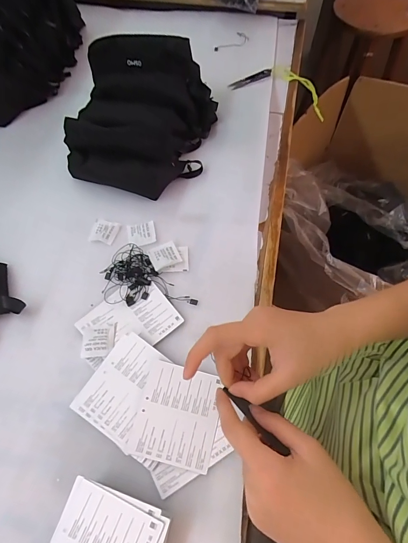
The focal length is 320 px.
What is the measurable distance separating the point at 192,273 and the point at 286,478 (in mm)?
281

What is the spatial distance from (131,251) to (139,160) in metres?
0.150

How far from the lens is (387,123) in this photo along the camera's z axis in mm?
986

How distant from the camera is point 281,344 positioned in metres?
0.259

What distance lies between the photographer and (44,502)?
1.098ft

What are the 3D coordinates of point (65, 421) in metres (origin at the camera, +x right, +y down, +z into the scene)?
(-0.159, 0.172, 0.369)

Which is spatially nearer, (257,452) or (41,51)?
(257,452)

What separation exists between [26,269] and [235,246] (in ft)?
1.007

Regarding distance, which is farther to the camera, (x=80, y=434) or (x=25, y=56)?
(x=25, y=56)

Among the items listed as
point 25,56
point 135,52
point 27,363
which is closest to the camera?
point 27,363

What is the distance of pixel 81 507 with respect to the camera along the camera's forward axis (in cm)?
30.7

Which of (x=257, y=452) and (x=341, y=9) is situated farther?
(x=341, y=9)

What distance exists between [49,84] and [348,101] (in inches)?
31.26

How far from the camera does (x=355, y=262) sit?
121.3 cm

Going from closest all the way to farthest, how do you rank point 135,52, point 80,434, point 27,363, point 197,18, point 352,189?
1. point 80,434
2. point 27,363
3. point 135,52
4. point 197,18
5. point 352,189

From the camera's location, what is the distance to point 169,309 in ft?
1.391

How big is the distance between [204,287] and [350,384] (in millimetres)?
210

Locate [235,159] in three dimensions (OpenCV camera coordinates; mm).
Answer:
(54, -192, 552)

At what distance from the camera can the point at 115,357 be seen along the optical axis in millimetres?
389

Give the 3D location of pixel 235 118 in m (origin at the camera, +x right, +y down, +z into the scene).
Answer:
(0.058, -0.280, 0.586)

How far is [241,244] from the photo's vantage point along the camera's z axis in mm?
479

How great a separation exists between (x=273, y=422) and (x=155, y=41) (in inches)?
21.59

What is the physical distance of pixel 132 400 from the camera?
36.6 cm
